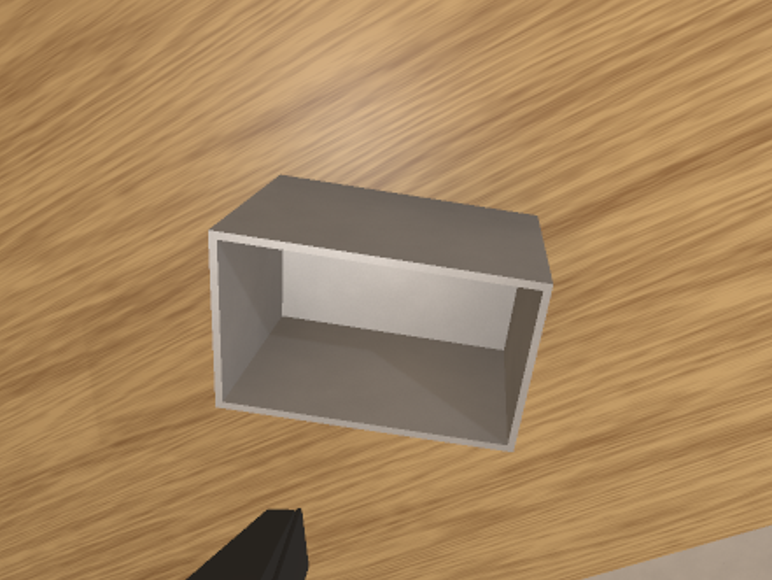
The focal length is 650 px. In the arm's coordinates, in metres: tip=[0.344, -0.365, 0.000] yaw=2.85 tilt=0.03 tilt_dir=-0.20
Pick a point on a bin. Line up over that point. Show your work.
Bin: at (378, 316)
Where the gripper would land: (536, 325)
Offset right in the image ≈ -0.057 m
Offset up in the image ≈ -0.030 m
Image right, in the arm's axes = (cos(yaw), sin(yaw)) = (cos(2.85), sin(2.85)) = (-0.958, 0.287)
Image up, in the arm's axes = (-sin(yaw), cos(yaw)) = (-0.287, -0.958)
Move = offset right · image right + offset up · image up = -0.057 · (-0.958, 0.287) + (-0.030) · (-0.287, -0.958) = (0.063, 0.012) m
New position = tip + move = (0.344, -0.365) + (0.063, 0.012) = (0.407, -0.353) m
Distance to move = √(0.063² + 0.012²) = 0.064 m
Lined up to begin with (within 0.02 m)? 0.064 ≥ 0.02, so no
